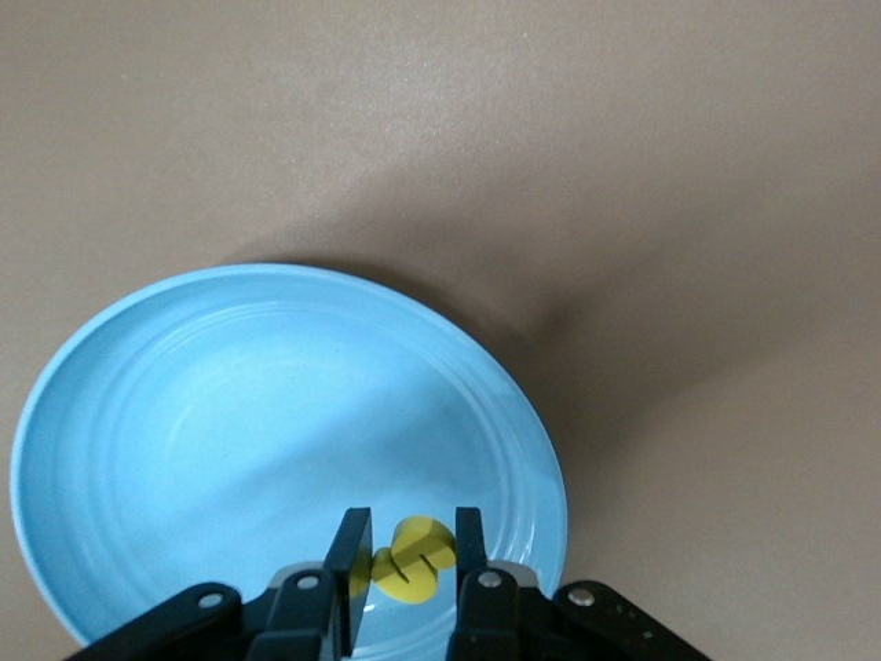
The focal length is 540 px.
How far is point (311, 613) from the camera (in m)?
0.104
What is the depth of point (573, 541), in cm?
21.9
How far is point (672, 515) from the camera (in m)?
0.216
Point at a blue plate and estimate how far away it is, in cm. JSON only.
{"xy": [203, 433], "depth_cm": 20.1}
